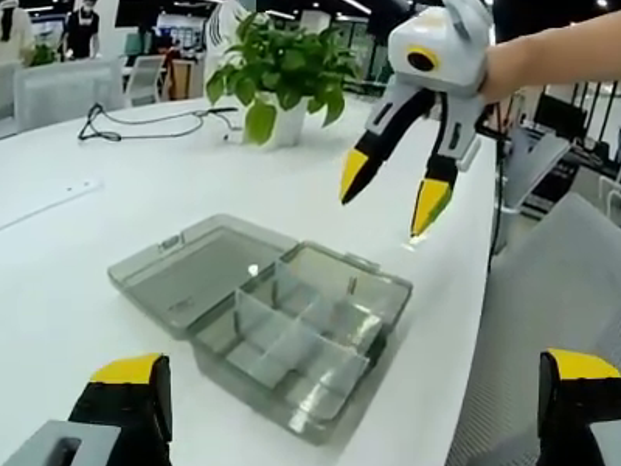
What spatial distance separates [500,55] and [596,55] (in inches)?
4.38

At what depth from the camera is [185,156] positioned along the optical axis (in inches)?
24.81

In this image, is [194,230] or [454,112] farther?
[194,230]

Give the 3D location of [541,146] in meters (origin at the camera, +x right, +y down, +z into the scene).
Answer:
(1.092, -0.405, 1.239)

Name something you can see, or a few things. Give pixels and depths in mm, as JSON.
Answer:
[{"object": "box", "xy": [291, 326], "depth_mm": 225}]

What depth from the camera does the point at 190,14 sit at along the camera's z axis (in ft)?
14.42

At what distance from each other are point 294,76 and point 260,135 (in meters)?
0.15

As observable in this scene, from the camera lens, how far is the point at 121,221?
1.275 feet

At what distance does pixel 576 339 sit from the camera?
18.7cm

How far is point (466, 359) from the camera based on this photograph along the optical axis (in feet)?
0.86

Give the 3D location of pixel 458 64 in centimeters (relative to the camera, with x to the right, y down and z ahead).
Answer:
(11.0, -12.8, 20.5)

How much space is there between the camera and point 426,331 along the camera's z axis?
0.29 meters

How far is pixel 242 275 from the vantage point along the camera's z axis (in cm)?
29.9

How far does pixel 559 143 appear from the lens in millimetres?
1049

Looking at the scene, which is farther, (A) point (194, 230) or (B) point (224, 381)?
(A) point (194, 230)

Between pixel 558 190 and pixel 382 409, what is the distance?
3.22 metres

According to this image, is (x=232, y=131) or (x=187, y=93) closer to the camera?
(x=232, y=131)

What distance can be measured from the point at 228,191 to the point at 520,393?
0.47m
